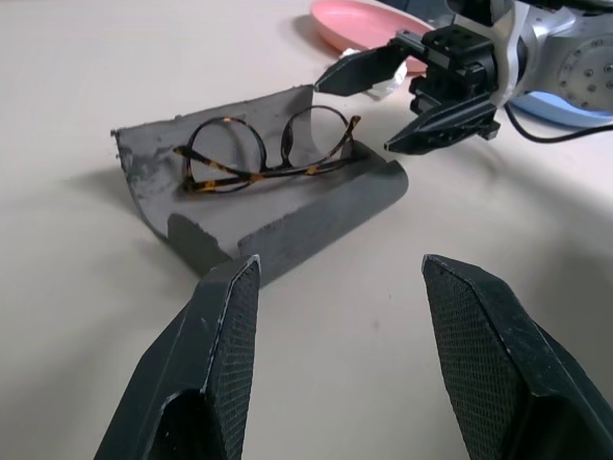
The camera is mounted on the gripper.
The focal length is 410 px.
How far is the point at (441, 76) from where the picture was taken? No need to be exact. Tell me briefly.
The point at (441, 76) appears at a camera distance of 28 cm.
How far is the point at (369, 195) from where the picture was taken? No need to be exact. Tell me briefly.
The point at (369, 195) appears at a camera distance of 25 cm.
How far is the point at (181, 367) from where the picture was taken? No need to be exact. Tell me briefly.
The point at (181, 367) appears at a camera distance of 6 cm.
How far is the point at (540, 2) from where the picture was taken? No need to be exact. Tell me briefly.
The point at (540, 2) appears at a camera distance of 23 cm.
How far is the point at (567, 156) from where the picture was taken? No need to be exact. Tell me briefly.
The point at (567, 156) appears at a camera distance of 39 cm.
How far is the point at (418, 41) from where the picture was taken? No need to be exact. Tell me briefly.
The point at (418, 41) appears at a camera distance of 29 cm.
